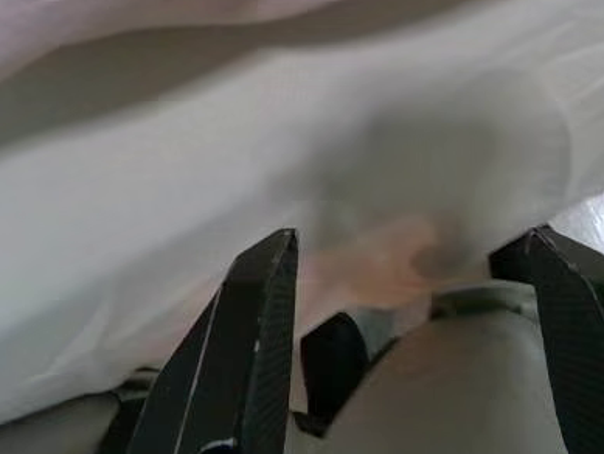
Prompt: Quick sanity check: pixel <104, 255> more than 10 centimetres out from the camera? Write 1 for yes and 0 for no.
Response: 1

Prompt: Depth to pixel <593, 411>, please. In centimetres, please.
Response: 8.3

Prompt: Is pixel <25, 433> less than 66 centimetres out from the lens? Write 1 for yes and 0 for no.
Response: 1

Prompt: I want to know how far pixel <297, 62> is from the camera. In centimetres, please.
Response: 16.6

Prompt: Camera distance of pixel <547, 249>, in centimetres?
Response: 10.0

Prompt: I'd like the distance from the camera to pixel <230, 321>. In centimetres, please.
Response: 8.6

